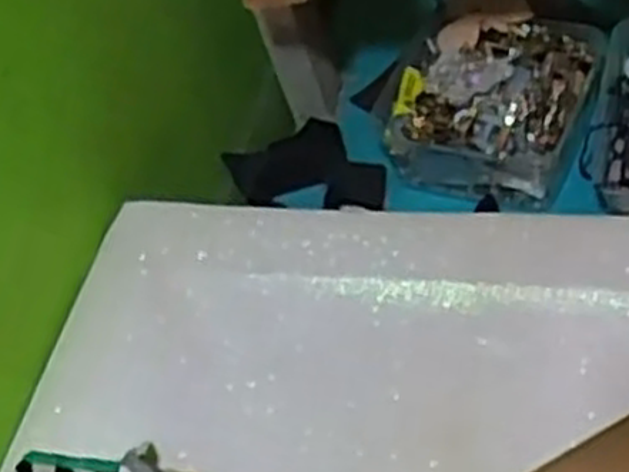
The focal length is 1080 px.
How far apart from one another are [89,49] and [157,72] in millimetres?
84

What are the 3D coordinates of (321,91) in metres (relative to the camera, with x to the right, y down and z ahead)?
(0.007, -0.128, 0.947)

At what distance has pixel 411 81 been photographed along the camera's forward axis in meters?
0.882

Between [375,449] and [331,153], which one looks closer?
[375,449]

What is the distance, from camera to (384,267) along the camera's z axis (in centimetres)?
67.0

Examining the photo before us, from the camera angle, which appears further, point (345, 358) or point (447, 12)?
point (447, 12)

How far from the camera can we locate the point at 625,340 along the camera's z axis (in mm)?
607

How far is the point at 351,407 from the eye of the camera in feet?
2.052

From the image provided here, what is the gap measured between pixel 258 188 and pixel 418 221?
25.4 cm

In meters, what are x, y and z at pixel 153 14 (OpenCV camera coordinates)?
(-0.128, -0.176, 0.855)

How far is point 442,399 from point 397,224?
0.396ft

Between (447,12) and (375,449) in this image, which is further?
(447,12)

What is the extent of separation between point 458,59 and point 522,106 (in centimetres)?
7.9

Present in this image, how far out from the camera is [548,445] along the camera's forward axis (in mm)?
594

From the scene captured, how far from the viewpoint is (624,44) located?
855 millimetres

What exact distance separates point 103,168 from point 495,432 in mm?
347

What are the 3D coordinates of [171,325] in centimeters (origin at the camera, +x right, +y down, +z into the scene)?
(-8.9, 5.6, 68.8)

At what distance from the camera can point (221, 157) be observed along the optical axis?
3.037 feet

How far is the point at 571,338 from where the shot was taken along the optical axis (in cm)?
61.5

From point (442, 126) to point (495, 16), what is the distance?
116mm

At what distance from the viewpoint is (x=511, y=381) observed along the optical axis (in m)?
0.614
